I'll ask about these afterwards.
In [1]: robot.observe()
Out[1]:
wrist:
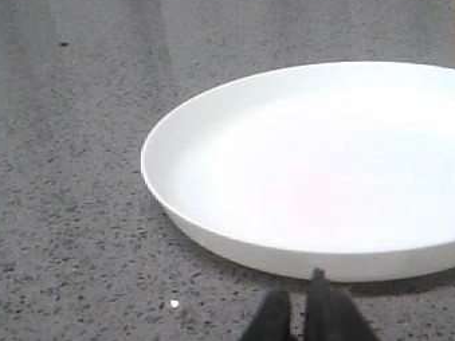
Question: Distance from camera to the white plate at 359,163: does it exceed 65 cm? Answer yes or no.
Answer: no

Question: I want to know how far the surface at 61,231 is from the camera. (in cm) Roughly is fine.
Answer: 28 cm

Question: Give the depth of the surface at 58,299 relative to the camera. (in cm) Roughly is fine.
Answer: 24 cm

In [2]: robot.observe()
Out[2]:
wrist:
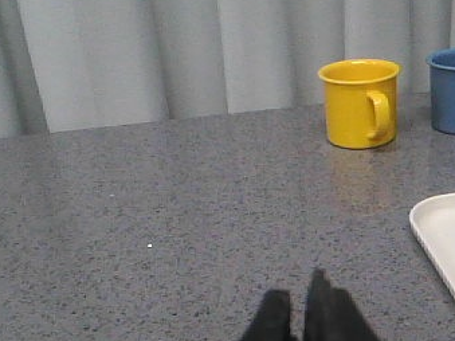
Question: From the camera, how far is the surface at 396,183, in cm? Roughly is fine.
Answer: 54 cm

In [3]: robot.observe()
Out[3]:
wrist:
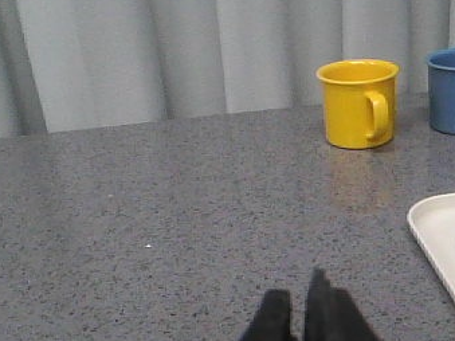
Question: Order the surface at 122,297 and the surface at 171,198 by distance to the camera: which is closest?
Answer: the surface at 122,297

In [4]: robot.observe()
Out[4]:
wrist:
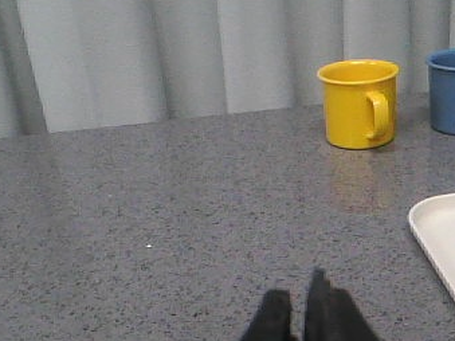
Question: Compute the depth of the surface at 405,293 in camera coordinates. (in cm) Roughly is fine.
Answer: 39 cm

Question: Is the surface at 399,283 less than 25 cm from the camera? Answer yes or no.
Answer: no

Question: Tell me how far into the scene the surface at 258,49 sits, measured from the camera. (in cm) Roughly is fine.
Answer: 73 cm

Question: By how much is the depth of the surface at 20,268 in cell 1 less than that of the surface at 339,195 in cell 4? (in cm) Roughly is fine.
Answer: 27 cm

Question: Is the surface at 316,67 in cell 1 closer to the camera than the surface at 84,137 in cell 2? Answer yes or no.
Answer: yes

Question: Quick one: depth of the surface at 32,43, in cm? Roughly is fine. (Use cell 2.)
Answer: 72 cm

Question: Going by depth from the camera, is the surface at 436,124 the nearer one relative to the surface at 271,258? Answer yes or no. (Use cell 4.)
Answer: no

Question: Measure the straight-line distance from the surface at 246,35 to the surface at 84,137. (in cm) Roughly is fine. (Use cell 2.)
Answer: 21 cm

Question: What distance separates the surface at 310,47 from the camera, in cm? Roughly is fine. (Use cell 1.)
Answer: 48 cm

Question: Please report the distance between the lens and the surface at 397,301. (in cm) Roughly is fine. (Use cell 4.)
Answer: 39 cm

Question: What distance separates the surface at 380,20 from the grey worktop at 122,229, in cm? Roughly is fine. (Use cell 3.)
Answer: 38 cm

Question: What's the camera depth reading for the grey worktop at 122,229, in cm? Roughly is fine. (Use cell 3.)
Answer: 52 cm

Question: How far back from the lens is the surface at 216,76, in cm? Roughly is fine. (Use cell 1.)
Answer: 44 cm

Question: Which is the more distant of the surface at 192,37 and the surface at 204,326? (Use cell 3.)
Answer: the surface at 192,37

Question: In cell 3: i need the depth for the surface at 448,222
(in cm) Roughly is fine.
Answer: 46 cm

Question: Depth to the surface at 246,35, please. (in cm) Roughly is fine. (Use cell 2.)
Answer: 72 cm

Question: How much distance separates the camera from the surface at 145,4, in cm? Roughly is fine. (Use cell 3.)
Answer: 71 cm

